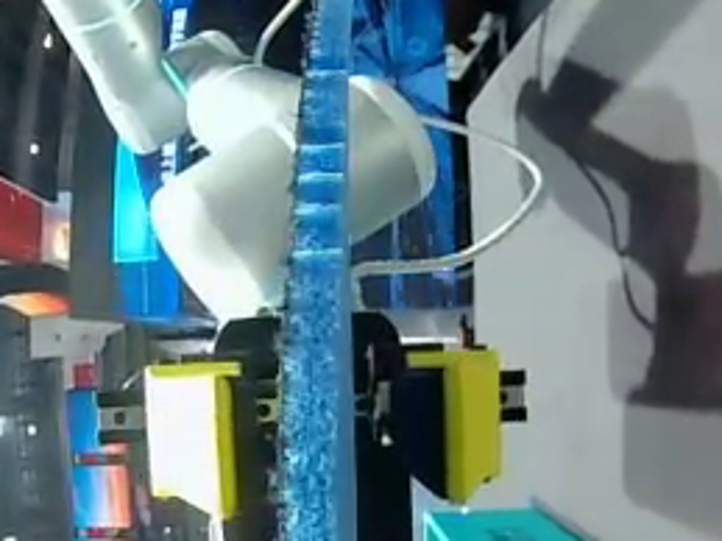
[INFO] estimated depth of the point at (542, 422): 671mm
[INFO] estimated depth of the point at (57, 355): 6233mm
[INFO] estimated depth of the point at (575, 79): 594mm
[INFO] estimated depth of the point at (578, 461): 562mm
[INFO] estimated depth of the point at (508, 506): 750mm
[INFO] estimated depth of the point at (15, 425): 5571mm
